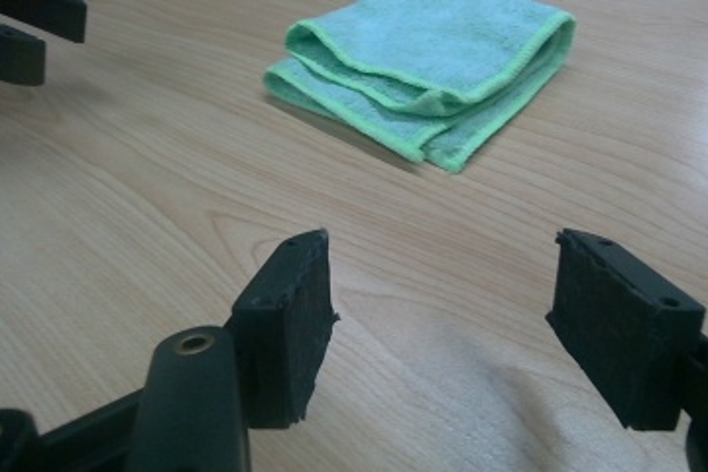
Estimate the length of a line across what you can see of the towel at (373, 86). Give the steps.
True span ≈ 14.6 cm
Edges: (268, 86), (539, 86)
Span in pixels = 539 − 268 = 271 px
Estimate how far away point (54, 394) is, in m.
0.132
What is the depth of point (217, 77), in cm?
26.2
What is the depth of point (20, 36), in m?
0.186
